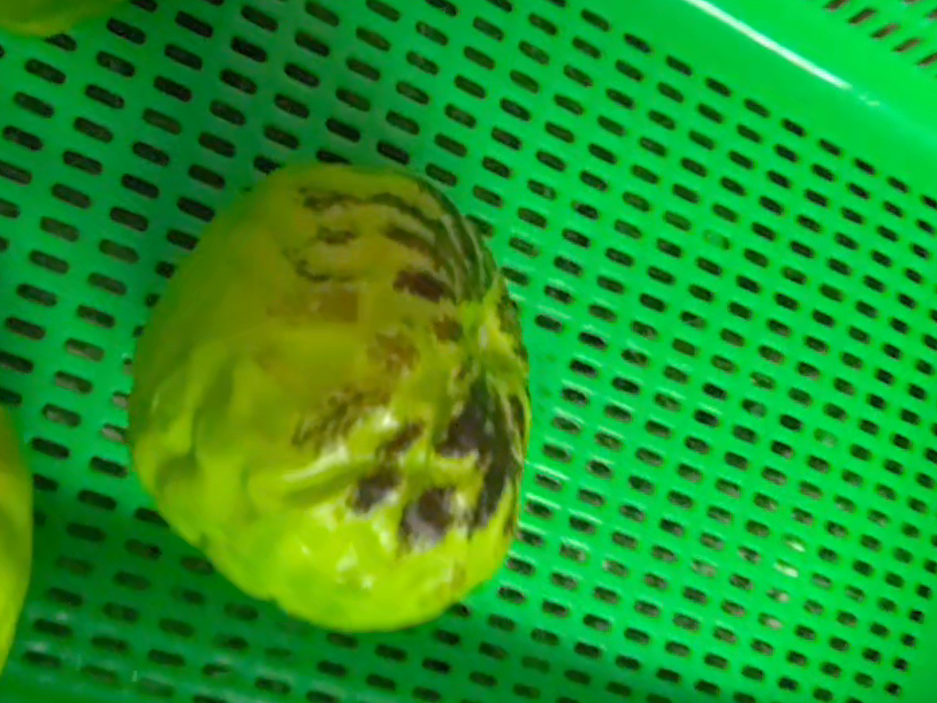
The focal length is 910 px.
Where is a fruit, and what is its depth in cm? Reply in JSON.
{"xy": [334, 359], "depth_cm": 13.0}
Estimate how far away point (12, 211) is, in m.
0.178
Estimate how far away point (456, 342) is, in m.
0.137
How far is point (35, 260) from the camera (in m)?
0.179
